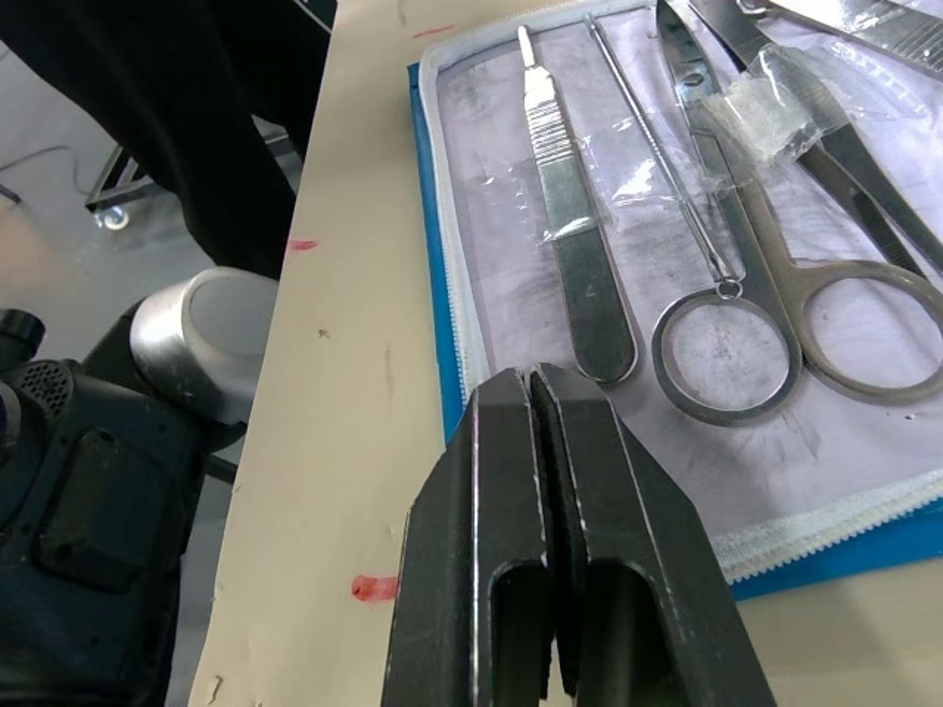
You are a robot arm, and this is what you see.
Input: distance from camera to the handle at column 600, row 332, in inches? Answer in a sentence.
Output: In this image, the depth of the handle at column 600, row 332 is roughly 4.2 in.
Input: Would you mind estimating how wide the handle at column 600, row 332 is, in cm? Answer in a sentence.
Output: The estimated width of the handle at column 600, row 332 is 1.0 cm.
